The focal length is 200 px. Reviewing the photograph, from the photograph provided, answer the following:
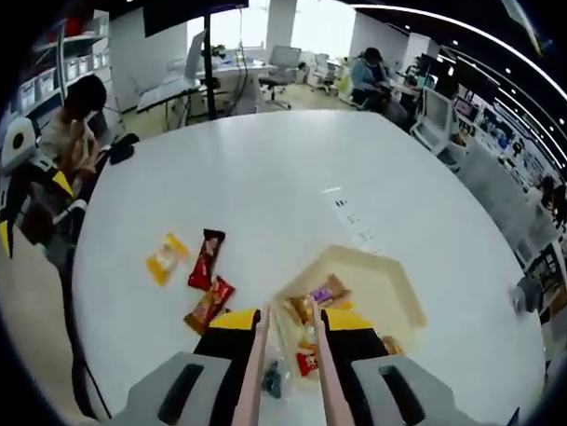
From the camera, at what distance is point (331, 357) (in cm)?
6.2

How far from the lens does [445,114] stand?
0.997 m

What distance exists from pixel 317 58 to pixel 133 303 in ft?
15.064

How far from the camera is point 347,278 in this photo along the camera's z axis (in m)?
0.267

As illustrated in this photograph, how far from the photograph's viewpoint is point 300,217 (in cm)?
34.7

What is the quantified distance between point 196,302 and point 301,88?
4.498m

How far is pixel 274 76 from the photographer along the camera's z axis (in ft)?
7.089

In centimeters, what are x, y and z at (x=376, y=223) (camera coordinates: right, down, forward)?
(18.0, 1.9, 35.2)

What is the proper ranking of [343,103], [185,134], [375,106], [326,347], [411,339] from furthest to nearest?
[343,103]
[375,106]
[185,134]
[411,339]
[326,347]

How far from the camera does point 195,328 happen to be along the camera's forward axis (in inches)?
8.12

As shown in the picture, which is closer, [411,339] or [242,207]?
[411,339]

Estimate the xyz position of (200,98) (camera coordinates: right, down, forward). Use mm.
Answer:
(-1293, -1770, 2474)

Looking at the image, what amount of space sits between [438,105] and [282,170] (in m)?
1.636

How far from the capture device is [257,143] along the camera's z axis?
505mm

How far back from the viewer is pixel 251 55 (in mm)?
3228

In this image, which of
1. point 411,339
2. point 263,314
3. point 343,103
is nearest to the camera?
point 263,314

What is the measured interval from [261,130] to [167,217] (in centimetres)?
38.2

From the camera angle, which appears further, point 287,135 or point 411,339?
point 287,135

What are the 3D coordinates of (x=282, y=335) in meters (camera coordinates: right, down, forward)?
(-0.003, 0.156, 0.217)

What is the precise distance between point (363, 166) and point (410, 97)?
147.94 inches

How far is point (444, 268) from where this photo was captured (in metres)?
0.285

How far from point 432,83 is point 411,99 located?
2.006 feet

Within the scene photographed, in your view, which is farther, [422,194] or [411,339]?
[422,194]
